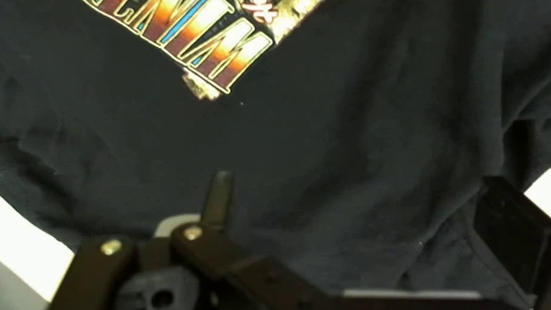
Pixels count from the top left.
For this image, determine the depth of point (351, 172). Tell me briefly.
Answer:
It's roughly 23.2 cm from the lens.
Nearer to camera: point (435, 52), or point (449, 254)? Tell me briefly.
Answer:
The closer one is point (435, 52).
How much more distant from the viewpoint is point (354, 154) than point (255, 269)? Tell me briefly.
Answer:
Looks like 13.5 cm.
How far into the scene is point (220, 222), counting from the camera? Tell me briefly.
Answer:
Around 12.4 cm.
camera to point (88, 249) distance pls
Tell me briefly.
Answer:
Close to 10.3 cm.
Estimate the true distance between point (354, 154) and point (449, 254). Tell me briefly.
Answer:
Around 7.8 cm, point to point.
